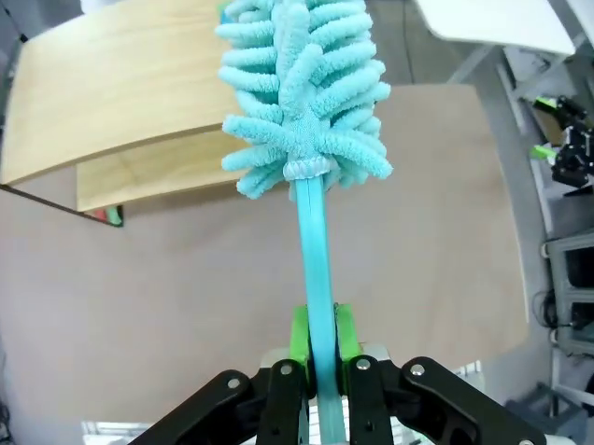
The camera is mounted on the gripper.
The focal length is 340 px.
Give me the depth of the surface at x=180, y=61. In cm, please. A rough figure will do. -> 29
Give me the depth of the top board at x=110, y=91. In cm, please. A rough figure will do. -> 28
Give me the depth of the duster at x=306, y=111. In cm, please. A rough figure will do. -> 10
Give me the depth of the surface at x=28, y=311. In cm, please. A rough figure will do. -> 56
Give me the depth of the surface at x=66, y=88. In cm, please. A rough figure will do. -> 28
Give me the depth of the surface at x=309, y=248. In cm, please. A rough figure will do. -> 11
